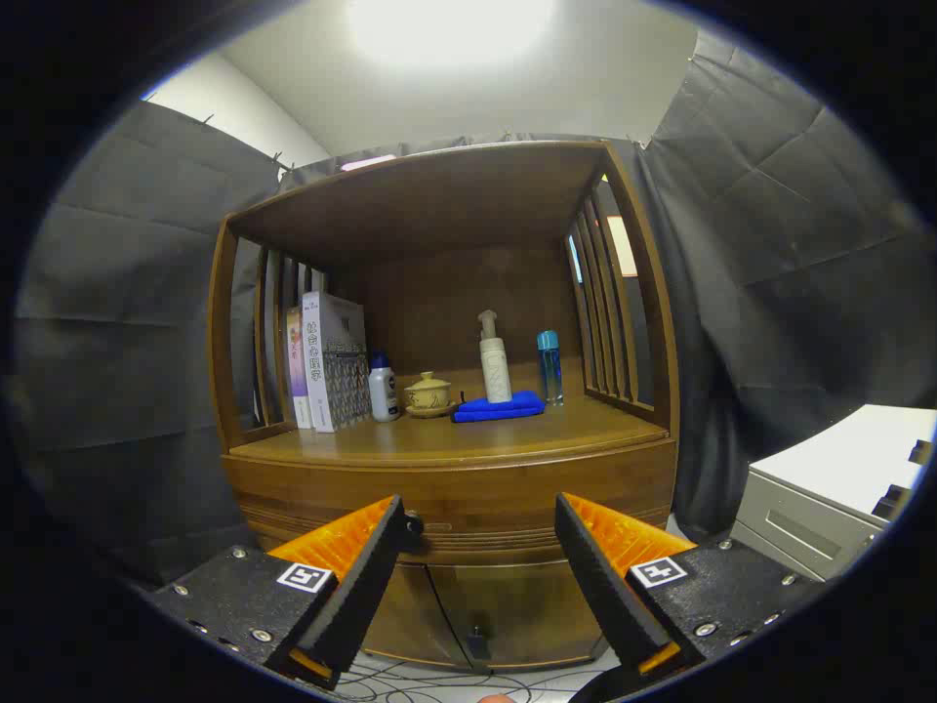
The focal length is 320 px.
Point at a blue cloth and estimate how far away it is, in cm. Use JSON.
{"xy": [477, 411], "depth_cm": 45.5}
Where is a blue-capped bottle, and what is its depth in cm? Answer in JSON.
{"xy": [547, 340], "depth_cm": 51.4}
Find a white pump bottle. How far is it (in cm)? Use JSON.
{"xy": [490, 343], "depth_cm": 54.1}
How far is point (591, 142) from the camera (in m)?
0.272
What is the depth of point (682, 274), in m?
0.960
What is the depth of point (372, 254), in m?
0.578
